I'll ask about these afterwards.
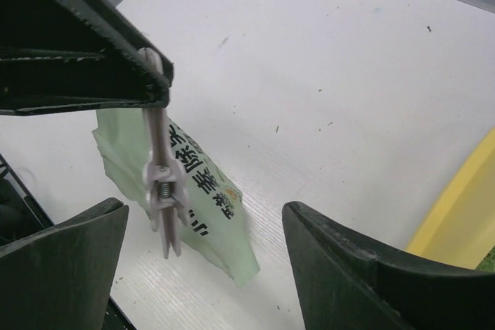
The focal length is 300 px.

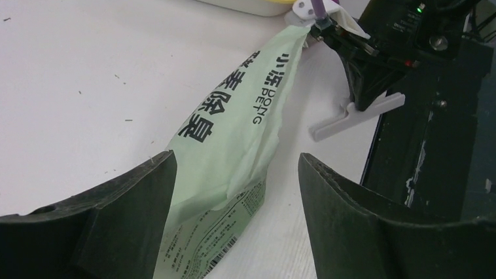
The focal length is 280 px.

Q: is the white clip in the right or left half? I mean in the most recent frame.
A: Right
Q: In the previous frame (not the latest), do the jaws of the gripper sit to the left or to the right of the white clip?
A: Right
